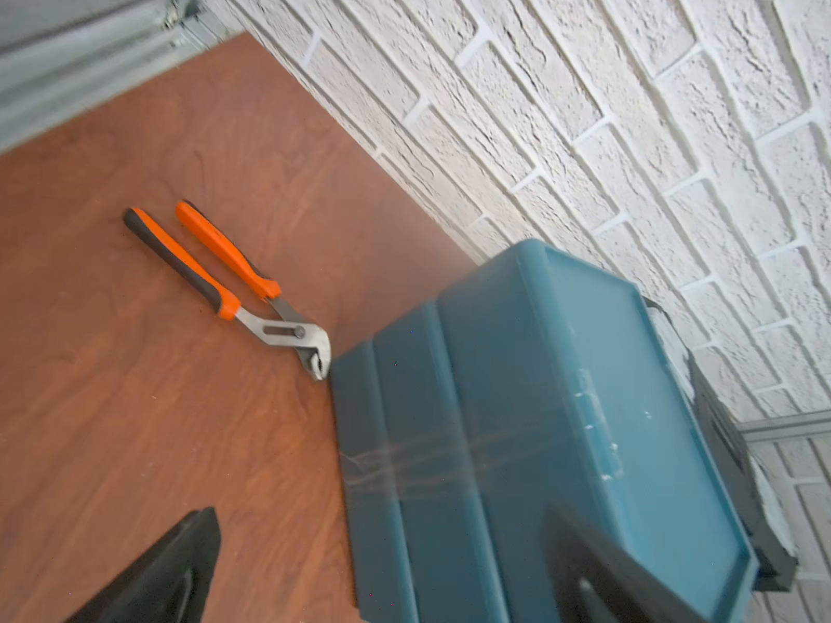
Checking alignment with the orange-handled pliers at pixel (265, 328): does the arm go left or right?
Easy: left.
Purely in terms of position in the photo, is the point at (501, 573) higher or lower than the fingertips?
In the photo, the point at (501, 573) appears lower than the fingertips.
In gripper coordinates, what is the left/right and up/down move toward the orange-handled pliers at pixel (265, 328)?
It's 0.111 metres left and 0.067 metres down.
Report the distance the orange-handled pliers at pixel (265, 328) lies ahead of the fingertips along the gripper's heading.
Approximately 0.216 metres.
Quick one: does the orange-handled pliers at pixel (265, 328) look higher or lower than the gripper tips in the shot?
The orange-handled pliers at pixel (265, 328) is higher in the shot.
